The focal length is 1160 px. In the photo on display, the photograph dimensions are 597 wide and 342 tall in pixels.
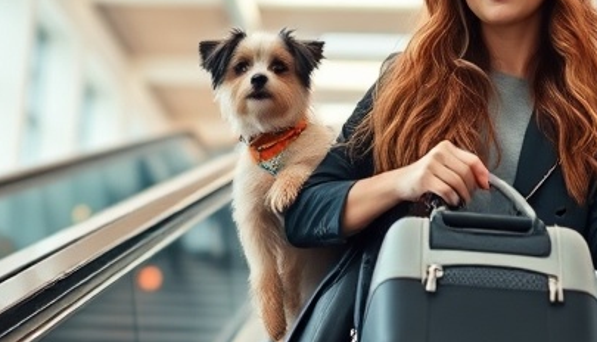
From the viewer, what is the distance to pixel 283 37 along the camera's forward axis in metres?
3.63

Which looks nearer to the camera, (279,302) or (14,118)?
(279,302)

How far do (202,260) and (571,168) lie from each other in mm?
4512

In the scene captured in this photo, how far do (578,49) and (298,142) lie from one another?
1.00 meters

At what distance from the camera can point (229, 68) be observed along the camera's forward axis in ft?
11.6

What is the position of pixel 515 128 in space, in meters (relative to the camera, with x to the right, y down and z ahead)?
(0.41, -0.08, 2.19)

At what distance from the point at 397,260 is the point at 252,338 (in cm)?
469

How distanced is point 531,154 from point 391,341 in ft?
1.96

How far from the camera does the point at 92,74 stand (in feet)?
68.6

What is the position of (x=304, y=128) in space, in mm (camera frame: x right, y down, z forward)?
(16, -112, 3110)

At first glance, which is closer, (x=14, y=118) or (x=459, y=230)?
(x=459, y=230)

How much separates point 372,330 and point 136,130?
850 inches

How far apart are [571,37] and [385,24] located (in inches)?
692

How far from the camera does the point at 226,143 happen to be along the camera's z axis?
1764 centimetres

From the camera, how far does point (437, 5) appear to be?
2.28m

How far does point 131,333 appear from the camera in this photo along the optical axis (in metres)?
4.44

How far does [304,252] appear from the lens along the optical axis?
284cm

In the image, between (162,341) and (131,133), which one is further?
(131,133)

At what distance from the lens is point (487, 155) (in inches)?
84.8

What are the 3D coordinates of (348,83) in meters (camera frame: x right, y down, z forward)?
(0.97, -1.70, 22.49)

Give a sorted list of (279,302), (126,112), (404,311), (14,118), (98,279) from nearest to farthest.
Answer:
(404,311), (279,302), (98,279), (14,118), (126,112)

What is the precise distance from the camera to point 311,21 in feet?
64.1

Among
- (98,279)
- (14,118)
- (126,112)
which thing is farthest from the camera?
(126,112)
